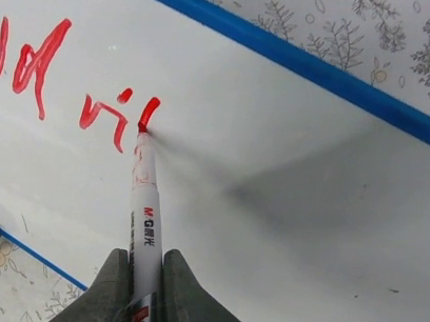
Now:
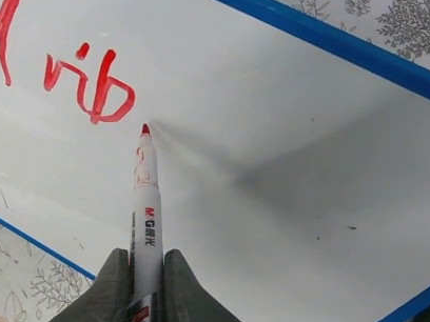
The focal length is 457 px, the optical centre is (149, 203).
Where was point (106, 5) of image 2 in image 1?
[154, 58]
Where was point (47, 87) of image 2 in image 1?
[83, 126]
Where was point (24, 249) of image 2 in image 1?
[41, 271]
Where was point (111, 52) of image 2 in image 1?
[154, 102]
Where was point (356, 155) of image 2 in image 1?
[407, 228]
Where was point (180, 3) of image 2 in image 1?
[234, 65]
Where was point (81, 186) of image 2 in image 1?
[108, 222]
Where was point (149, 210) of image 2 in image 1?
moved
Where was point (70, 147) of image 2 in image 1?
[100, 185]
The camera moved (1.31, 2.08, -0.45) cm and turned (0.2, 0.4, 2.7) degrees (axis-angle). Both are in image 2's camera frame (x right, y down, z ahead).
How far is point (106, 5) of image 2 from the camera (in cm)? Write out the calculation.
In image 1: (154, 58)
Lens distortion: small
Without the rotation = (154, 58) rotated by (-0.2, -0.4, -2.7) degrees = (144, 60)
Disparity in y = 60 − 5 = 55 px
Pixels from centre = 60 − 203 = -143 px
Depth = (focal length × move down − pixels from centre × move ahead) / disparity = (457 × 2.08 − (-143) × (-0.45)) / 55 = (950.56 − 64.35) / 55 = 886.21 / 55 = 16.1 cm
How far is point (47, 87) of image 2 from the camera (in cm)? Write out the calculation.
In image 1: (83, 126)
Lens distortion: small
Without the rotation = (83, 126) rotated by (-0.2, -0.4, -2.7) degrees = (76, 131)
Disparity in y = 131 − 87 = 44 px
Pixels from centre = 131 − 203 = -72 px
Depth = (focal length × move down − pixels from centre × move ahead) / disparity = (457 × 2.08 − (-72) × (-0.45)) / 44 = (950.56 − 32.4) / 44 = 918.16 / 44 = 20.9 cm
